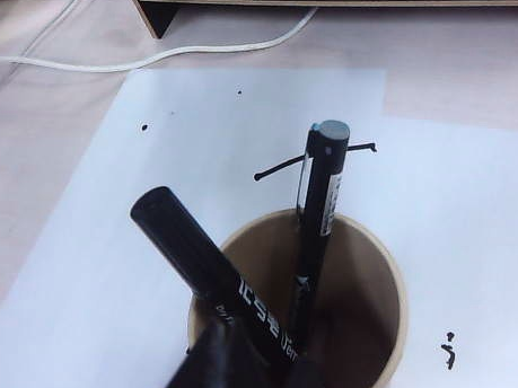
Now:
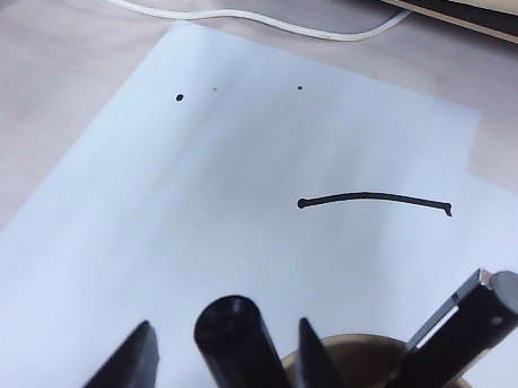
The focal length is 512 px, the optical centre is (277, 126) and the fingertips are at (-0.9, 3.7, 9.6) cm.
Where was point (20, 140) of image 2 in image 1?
[22, 196]
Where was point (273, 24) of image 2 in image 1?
[208, 50]
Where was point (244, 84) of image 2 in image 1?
[194, 102]
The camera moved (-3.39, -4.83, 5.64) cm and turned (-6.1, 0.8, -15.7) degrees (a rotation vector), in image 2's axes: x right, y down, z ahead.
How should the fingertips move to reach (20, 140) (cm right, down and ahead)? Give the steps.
Same point in image 1: (22, 196)
Lens distortion: small
Corrected for the turn = (22, 196) rotated by (6.1, -0.8, 15.7) degrees = (11, 69)
Disparity in y = 69 - 140 = -71 px
Pixels from centre = 69 - 126 = -57 px
Depth = (focal length * move down - pixels from centre * move ahead) / disparity = (512 * (-4.83) - (-57) * 5.64) / (-71) = (-2472.96 - (-321.48)) / (-71) = -2151.48 / (-71) = 30.3 cm
Right of the camera = (x - centre x) * depth / focal length = (20 - 277) * 30.3 / 512 = -15.2 cm
Down from the camera = (y - centre y) * depth / focal length = (140 - 126) * 30.3 / 512 = 0.8 cm
From the fingertips = (right, down, depth) - fingertips = (-15.2, 0.8, 30.3) - (-0.9, 3.7, 9.6) = (-14.3, -2.9, 20.7) cm
Is that point where the fingertips would close? no
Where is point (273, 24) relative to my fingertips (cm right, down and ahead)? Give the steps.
Same point in image 1: (208, 50)
Lens distortion: small
Corrected for the turn = (208, 50) rotated by (6.1, -0.8, 15.7) degrees = (230, -24)
Disparity in y = -24 - 24 = -48 px
Pixels from centre = -24 - 126 = -150 px
Depth = (focal length * move down - pixels from centre * move ahead) / disparity = (512 * (-4.83) - (-150) * 5.64) / (-48) = (-2472.96 - (-846)) / (-48) = -1626.96 / (-48) = 33.9 cm
Right of the camera = (x - centre x) * depth / focal length = (273 - 277) * 33.9 / 512 = -0.3 cm
Down from the camera = (y - centre y) * depth / focal length = (24 - 126) * 33.9 / 512 = -6.8 cm
From the fingertips = (right, down, depth) - fingertips = (-0.3, -6.8, 33.9) - (-0.9, 3.7, 9.6) = (0.6, -10.5, 24.3) cm
Is that point where the fingertips would close? no
